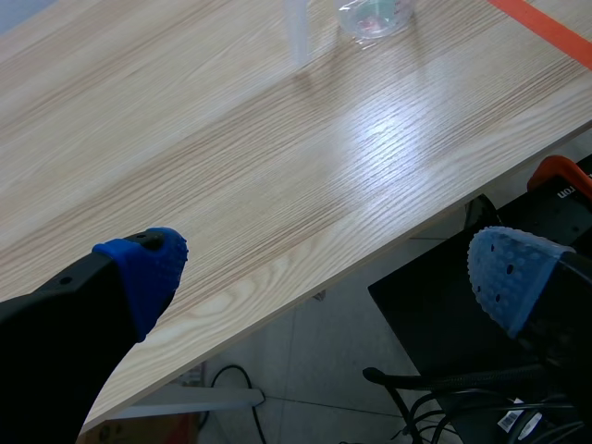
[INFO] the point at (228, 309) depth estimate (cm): 27.8
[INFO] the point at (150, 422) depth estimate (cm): 80.7
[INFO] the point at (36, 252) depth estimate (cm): 35.2
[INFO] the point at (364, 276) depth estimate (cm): 98.6
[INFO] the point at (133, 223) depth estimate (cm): 33.5
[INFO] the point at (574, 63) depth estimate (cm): 28.4
